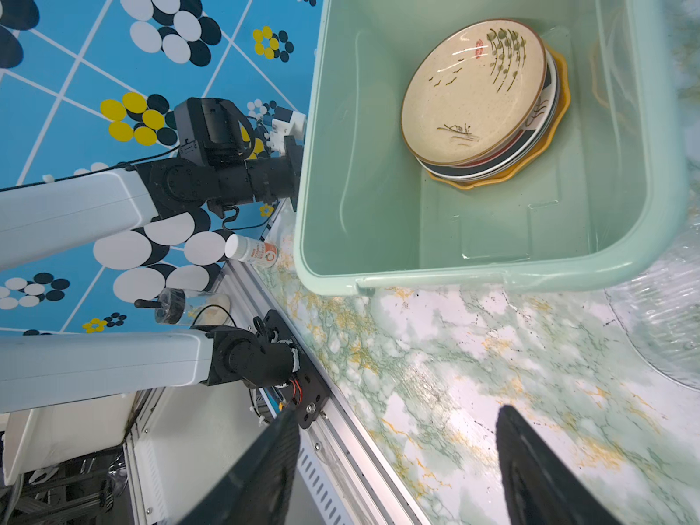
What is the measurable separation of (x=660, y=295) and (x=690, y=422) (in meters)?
0.10

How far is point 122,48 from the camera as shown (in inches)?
18.00

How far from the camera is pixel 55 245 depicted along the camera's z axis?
0.30m

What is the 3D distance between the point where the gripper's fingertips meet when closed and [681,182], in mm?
153

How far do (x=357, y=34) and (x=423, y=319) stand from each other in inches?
12.94

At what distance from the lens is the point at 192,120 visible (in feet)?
1.24

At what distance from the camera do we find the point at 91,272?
57.2 cm

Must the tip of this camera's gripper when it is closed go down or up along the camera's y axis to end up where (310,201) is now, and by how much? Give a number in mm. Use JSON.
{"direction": "up", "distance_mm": 102}

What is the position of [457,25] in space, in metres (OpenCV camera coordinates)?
(0.140, -0.287, 0.359)

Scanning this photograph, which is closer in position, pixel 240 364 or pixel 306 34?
pixel 240 364

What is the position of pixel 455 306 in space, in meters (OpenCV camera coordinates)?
(0.133, 0.050, 0.348)

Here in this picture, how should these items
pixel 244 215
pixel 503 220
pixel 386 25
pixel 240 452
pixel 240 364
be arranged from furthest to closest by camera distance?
pixel 244 215 → pixel 240 452 → pixel 240 364 → pixel 386 25 → pixel 503 220

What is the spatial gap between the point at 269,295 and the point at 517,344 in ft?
1.40

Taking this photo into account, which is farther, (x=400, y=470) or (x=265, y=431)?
(x=400, y=470)

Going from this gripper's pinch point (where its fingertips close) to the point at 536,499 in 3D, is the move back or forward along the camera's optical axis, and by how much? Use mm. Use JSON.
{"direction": "back", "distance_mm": 34}

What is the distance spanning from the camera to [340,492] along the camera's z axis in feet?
1.29

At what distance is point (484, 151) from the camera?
0.30m

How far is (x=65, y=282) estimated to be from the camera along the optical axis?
1.835 feet

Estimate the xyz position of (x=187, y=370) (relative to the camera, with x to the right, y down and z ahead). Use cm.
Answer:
(-19.8, 12.5, 39.7)

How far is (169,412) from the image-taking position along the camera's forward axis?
0.72 metres

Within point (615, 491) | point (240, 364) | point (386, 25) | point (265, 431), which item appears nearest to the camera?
point (265, 431)

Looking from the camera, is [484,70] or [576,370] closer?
[576,370]

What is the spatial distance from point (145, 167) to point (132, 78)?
0.23 meters

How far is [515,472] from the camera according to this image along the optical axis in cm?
7.0

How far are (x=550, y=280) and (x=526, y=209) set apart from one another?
0.22 metres

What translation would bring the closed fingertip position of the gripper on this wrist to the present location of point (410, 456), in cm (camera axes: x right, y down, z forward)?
(6.0, 16.7, 25.1)

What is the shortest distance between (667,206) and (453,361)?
0.26 meters
